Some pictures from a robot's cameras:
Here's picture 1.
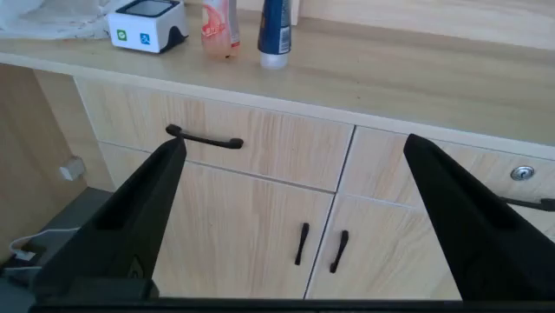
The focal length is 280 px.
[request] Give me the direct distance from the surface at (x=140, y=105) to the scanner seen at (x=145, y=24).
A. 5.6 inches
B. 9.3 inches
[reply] A
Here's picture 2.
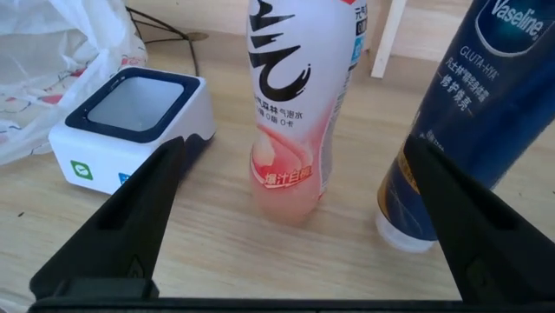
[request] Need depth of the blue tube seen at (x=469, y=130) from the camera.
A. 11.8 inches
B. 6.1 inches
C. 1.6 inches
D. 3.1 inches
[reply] B
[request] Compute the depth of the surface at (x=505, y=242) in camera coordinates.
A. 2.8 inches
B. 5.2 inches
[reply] A
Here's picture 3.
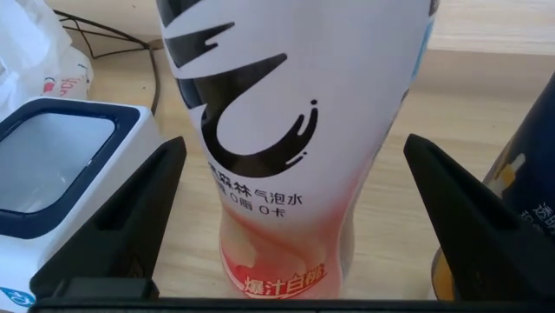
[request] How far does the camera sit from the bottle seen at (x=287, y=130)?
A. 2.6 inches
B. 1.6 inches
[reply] A
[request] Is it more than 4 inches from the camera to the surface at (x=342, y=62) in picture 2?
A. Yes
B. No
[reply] A
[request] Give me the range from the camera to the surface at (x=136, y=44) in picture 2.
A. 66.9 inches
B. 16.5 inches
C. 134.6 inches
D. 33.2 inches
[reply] B
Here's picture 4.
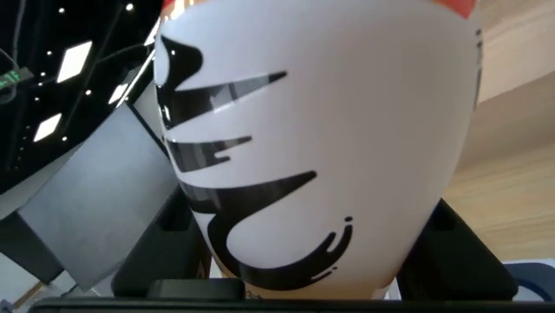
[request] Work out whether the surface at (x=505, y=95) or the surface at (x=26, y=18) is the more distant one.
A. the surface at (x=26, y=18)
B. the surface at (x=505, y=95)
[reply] A
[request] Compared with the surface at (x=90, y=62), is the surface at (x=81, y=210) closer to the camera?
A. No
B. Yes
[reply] B
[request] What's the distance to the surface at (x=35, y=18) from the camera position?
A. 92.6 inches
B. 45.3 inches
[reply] A
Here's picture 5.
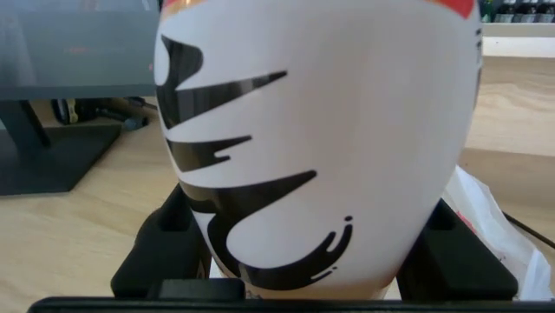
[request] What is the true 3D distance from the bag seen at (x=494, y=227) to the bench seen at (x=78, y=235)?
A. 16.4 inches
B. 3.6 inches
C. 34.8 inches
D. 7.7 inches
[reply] A
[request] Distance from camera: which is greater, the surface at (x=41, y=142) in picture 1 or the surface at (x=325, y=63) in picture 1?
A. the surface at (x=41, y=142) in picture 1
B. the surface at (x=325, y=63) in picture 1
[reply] A
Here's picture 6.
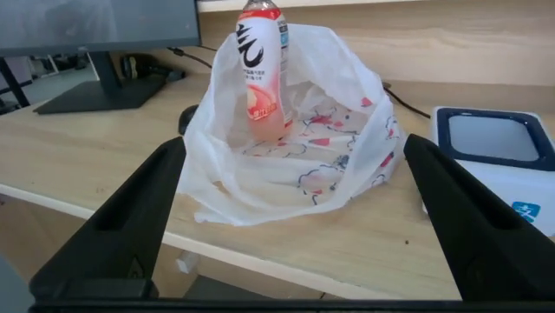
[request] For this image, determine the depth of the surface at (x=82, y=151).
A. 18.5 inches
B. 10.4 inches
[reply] A
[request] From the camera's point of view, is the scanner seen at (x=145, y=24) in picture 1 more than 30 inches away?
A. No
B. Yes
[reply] A
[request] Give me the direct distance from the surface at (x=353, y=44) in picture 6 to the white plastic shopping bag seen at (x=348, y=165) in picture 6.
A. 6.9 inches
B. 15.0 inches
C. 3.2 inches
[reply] B
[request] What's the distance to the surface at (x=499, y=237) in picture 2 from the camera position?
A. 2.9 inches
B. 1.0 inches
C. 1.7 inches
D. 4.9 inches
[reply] A
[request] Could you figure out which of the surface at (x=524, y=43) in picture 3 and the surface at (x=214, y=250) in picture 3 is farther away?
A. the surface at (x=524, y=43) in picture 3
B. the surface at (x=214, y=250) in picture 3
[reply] A
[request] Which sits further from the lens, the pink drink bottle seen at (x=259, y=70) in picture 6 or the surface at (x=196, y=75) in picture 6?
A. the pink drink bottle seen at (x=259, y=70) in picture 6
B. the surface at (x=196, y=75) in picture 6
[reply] B
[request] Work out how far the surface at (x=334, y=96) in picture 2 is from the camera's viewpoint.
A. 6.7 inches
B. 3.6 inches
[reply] A
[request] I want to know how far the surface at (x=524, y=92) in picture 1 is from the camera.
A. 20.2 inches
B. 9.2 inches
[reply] A
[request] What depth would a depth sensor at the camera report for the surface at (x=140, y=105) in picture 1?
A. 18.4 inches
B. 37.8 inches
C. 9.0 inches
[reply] A
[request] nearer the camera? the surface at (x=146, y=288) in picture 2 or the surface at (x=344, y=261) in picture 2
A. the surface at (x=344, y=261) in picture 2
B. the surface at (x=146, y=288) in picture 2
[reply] B
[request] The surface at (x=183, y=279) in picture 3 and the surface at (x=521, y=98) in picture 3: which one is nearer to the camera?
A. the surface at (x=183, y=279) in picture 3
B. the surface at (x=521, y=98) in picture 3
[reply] A
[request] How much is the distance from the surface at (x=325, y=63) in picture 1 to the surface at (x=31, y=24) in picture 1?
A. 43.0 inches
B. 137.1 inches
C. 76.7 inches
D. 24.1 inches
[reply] D
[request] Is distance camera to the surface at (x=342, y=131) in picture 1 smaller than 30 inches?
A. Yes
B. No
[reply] A
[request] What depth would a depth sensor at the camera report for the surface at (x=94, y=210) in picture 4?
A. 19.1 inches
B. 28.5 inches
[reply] B
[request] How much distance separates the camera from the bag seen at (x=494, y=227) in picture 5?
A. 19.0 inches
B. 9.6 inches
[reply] B
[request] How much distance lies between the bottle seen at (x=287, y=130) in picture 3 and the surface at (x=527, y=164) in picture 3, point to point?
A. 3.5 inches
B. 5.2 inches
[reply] A
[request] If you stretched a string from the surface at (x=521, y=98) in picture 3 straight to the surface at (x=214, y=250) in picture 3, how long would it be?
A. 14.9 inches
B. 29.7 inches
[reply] A
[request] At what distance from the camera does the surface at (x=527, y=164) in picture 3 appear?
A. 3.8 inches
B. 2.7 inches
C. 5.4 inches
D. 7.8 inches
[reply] A
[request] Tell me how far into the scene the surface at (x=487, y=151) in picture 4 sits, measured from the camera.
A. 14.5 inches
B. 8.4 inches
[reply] A
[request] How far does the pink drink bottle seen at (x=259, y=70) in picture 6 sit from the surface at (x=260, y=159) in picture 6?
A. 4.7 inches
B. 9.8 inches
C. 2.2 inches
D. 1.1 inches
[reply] A
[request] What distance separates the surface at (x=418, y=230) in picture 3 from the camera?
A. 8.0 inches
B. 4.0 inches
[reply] A
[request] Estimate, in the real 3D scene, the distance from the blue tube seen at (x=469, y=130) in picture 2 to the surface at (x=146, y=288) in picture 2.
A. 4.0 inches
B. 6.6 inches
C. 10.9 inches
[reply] B
